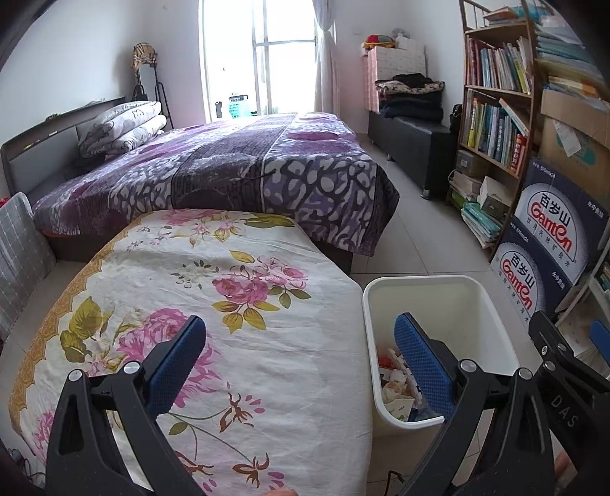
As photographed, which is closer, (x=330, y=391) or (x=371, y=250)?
(x=330, y=391)

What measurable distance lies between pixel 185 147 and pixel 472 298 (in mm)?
1068

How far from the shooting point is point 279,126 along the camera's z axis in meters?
0.993

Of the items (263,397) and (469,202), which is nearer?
(263,397)

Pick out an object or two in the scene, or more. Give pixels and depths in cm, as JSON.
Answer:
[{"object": "white trash bin", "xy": [450, 284], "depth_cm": 33.5}, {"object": "floral cloth", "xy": [214, 305], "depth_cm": 31.5}]

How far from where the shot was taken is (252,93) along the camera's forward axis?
215.0 centimetres

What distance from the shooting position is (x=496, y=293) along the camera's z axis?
1.983ft

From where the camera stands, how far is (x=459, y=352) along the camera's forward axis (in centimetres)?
33.9

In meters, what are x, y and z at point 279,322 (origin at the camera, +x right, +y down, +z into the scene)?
(-0.027, 0.090, 0.293)

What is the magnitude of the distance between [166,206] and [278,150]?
1.159 feet

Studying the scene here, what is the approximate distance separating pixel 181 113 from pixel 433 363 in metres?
3.015

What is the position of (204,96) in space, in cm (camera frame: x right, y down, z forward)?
(-107.2, -175.0, 205.3)

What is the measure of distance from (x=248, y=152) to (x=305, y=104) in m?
2.037

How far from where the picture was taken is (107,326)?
0.271 metres

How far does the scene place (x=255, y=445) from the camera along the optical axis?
0.171 meters

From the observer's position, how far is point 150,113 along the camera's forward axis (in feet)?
4.563

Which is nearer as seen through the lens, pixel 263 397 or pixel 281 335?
pixel 263 397

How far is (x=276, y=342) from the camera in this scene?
270 millimetres
